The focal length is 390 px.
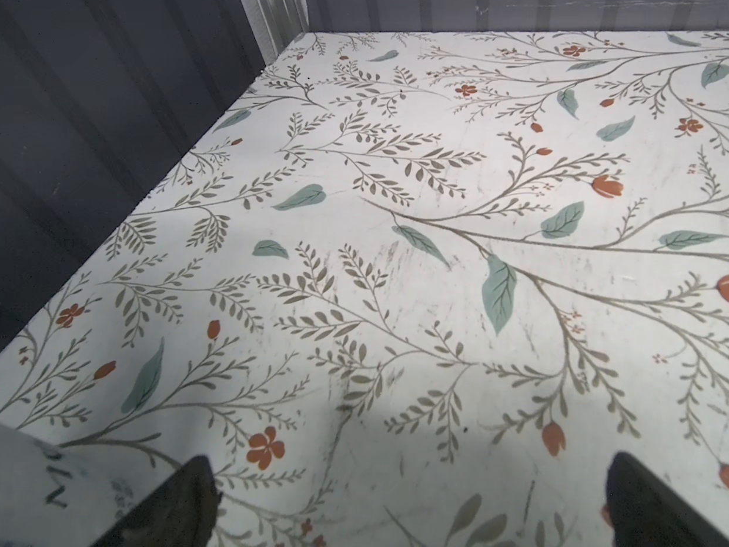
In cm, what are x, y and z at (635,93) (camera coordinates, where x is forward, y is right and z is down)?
(23.8, 18.0, -11.2)

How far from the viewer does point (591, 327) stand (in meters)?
0.16

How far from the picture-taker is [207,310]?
209mm

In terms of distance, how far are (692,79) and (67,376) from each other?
39.1cm

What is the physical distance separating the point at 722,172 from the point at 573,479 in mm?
175

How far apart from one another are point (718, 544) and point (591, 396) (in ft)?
0.27

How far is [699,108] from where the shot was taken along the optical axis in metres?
0.22

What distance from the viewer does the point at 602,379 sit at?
14.4 cm

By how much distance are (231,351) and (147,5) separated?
0.27m

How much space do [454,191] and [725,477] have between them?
0.16m

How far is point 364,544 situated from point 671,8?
16.72 inches

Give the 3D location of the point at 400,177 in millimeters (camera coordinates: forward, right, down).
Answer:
(238, 23, -55)

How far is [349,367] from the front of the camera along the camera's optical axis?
173 mm

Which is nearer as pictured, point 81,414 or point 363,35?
point 81,414

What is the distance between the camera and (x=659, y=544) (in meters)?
0.07

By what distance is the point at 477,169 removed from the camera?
0.23m

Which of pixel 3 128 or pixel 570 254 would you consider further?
pixel 3 128

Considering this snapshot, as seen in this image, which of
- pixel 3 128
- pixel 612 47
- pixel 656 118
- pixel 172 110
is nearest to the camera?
pixel 656 118

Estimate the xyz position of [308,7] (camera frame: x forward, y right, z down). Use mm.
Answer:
(422, -58, -268)

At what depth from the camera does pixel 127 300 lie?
22.5 cm

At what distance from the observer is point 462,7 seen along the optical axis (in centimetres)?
36.4

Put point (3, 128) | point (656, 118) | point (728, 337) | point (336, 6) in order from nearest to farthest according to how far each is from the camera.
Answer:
1. point (728, 337)
2. point (656, 118)
3. point (3, 128)
4. point (336, 6)

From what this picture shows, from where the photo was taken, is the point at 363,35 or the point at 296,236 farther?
the point at 363,35
